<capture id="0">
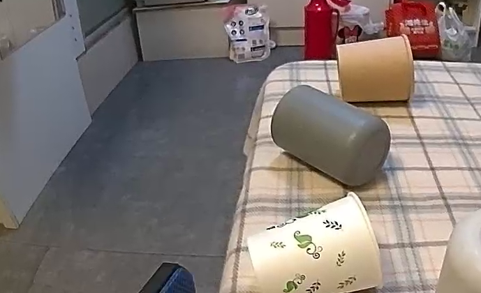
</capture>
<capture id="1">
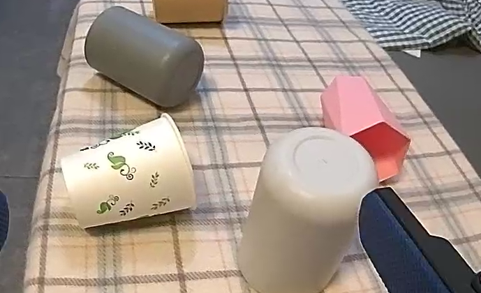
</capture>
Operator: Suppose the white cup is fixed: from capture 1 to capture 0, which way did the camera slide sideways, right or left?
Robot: left
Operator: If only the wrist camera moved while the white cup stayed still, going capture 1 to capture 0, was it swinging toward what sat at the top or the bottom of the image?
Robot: the top
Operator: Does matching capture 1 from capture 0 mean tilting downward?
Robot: yes
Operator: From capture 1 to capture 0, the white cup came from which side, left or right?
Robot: left
